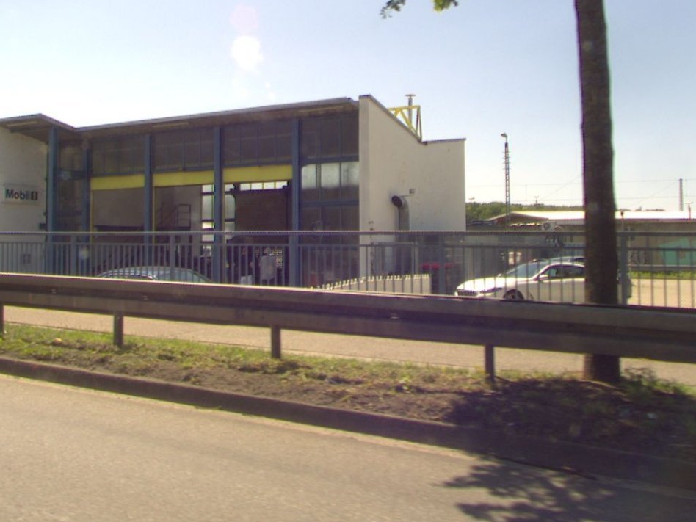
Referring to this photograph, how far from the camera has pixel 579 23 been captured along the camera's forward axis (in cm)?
532

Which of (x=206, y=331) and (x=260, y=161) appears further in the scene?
(x=260, y=161)

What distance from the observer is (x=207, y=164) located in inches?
988

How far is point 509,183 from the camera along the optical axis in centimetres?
5463

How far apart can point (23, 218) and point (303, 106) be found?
1265 centimetres

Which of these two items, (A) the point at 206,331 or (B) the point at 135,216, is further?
(B) the point at 135,216

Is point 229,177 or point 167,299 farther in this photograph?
point 229,177

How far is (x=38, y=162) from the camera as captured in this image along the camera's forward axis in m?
27.9

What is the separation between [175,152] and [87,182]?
167 inches

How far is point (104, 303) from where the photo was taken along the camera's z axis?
716 centimetres

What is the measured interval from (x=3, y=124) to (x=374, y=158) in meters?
14.4

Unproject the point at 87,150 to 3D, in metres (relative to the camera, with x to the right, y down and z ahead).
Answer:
(-10.10, -4.08, 27.16)

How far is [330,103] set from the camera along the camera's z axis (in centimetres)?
2197

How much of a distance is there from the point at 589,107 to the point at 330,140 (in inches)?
708

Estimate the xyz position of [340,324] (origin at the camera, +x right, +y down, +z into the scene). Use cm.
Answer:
(-7, 48, 586)

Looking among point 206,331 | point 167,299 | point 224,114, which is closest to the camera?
point 167,299

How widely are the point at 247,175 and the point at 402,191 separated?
5.38 meters

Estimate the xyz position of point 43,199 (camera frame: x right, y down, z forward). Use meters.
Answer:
(-12.22, -2.37, 28.18)

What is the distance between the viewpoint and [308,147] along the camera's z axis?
23.3 m

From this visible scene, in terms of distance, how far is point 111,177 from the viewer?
26.9m

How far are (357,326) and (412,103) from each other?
75.9ft

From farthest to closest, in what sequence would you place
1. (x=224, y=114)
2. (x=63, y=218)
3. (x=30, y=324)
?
(x=63, y=218), (x=224, y=114), (x=30, y=324)

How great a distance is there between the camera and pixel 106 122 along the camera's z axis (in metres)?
26.4
